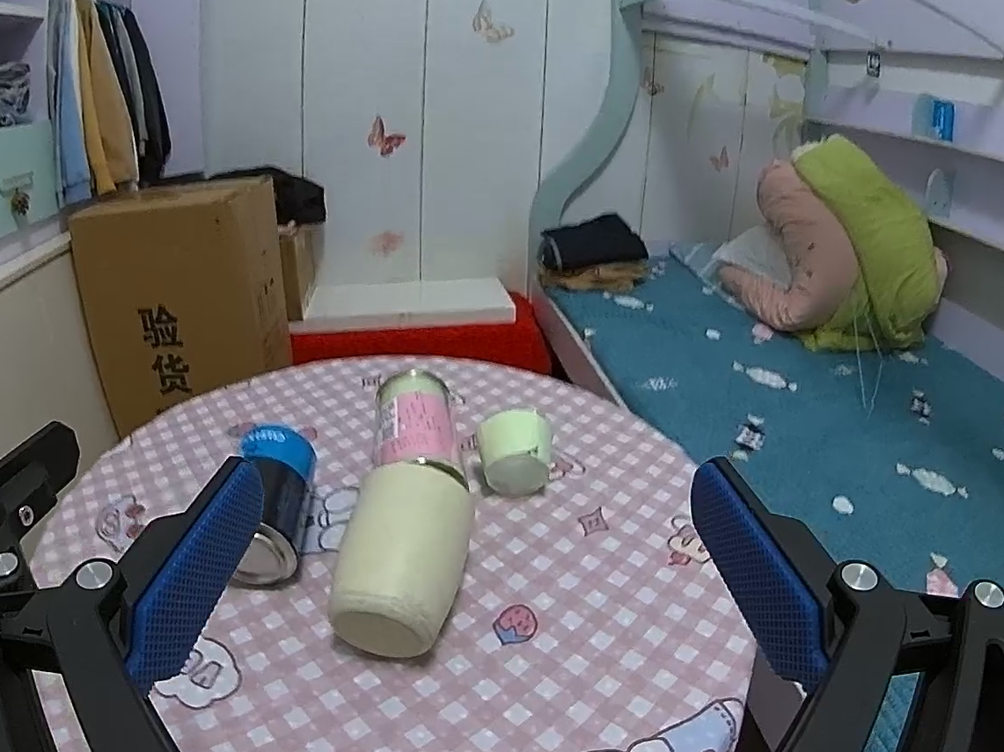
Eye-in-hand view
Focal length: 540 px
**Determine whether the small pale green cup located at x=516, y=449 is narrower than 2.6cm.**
No.

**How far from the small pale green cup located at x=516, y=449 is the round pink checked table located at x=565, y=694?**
188mm.

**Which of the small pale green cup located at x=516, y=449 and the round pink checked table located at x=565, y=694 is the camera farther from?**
The small pale green cup.

